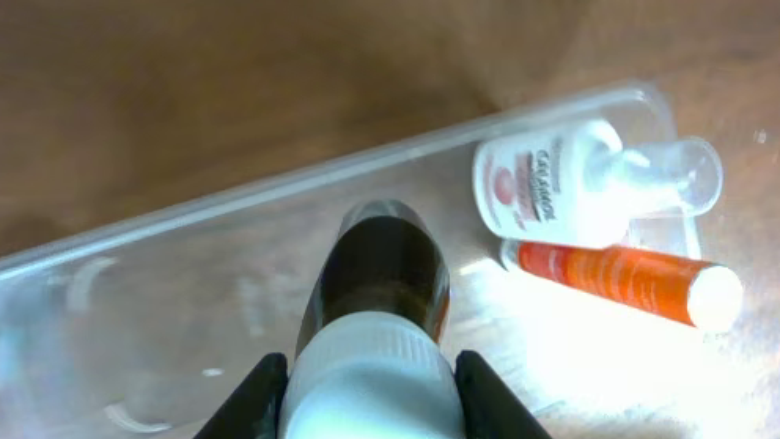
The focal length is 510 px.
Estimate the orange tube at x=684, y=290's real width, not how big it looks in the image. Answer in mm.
It's about 25 millimetres across.
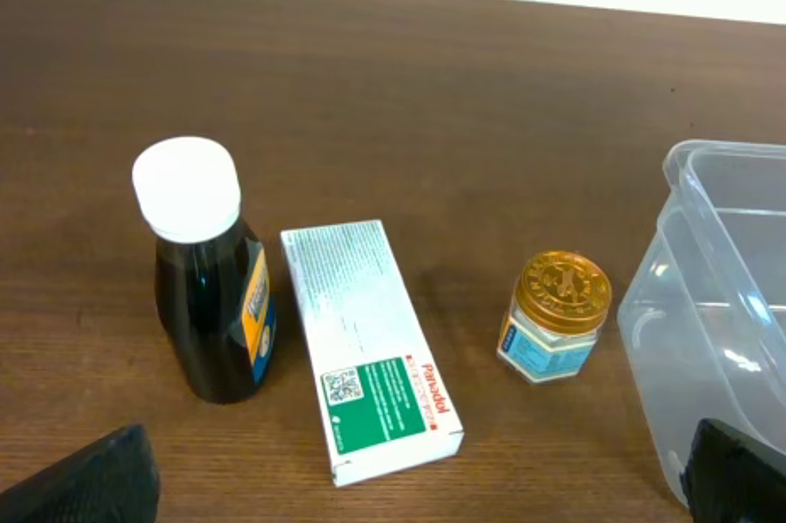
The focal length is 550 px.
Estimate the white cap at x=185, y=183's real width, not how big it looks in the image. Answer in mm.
It's about 30 millimetres across.
